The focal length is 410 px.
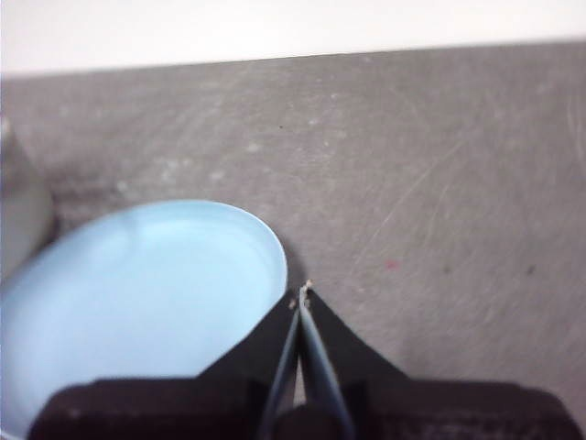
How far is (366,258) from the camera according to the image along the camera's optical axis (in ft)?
1.008

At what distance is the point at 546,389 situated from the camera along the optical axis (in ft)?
0.704

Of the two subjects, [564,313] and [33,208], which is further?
[33,208]

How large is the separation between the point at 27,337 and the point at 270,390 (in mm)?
274

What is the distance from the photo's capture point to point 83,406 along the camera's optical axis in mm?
52

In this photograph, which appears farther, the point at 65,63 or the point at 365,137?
the point at 65,63

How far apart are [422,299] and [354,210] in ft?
0.357

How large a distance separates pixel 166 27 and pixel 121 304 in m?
0.625

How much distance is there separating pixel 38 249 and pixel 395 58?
0.569 meters

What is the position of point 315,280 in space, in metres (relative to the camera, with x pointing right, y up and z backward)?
(0.011, -0.045, -0.296)

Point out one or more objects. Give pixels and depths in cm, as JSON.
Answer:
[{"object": "blue plate", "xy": [137, 302], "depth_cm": 29.8}]

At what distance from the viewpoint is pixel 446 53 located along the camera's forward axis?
653 mm

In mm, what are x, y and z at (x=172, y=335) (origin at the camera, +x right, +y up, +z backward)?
(-83, -77, -270)

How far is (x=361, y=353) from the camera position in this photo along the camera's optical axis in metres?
0.089

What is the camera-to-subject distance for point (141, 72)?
0.769 metres

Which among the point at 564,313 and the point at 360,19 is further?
the point at 360,19

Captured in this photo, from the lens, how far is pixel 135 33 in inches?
30.37

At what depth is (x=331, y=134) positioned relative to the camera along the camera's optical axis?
0.478 metres
